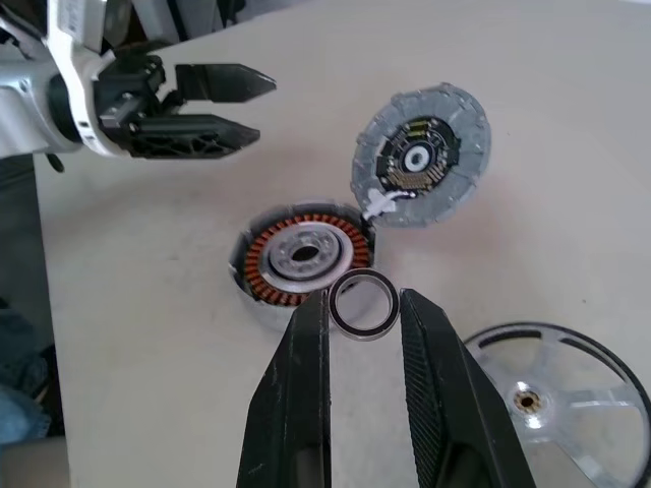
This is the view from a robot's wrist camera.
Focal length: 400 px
Estimate the camera's range to the spoked rotor near (539, 386). Give it in metres. Roughly 0.15 m
From where this photo was taken, how far away is pixel (408, 134) (metres)? Roughly 0.23 m
What's the distance to pixel (91, 113) from the camera position (metres)? Roughly 0.23 m
Pixel (208, 360) is how far from the camera (metres)? Roughly 0.22 m
Please verify whether the lens is less than 0.1 m from pixel (471, 309). (yes/no) No
distance the spoked rotor near (539, 386) and pixel (208, 360)
Give it in metres. Roughly 0.16 m
Does pixel (84, 237) appear closer to the camera than pixel (420, 255) in this picture? (yes/no) No
